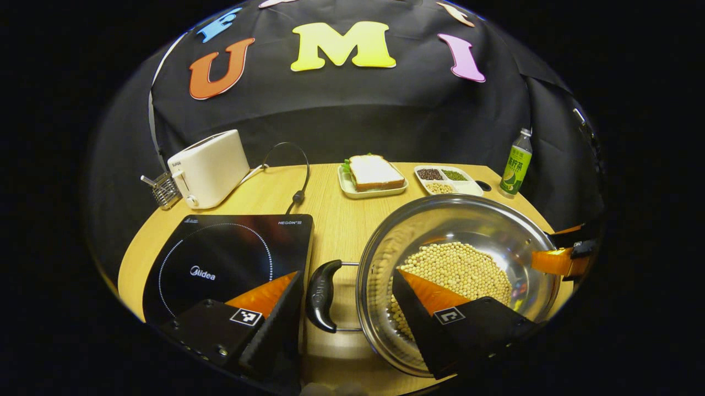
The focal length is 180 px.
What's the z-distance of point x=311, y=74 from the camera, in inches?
Around 15.4 inches.
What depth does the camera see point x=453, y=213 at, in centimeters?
The camera is 21.5 centimeters from point x=453, y=213.
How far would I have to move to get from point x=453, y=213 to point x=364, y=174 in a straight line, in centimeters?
19.7 centimeters or so.
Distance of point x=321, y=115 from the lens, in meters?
Somewhere near 0.476 meters.
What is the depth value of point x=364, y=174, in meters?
Roughly 0.354 meters from the viewpoint.
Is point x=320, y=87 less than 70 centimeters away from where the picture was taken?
Yep
